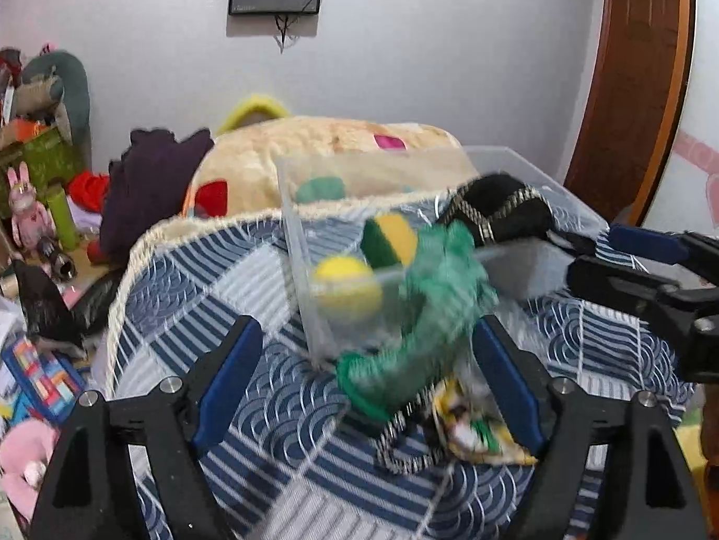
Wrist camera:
What's the minimum gripper opening that fits around the yellow ball at x=351, y=297?
1: 6.3cm
2: 11.9cm
3: 3.4cm
-> 3
The yellow-green sponge at x=389, y=240 and the blue patterned cloth at x=293, y=476: which one is nearer to the camera?
1: the yellow-green sponge
2: the blue patterned cloth
-> 2
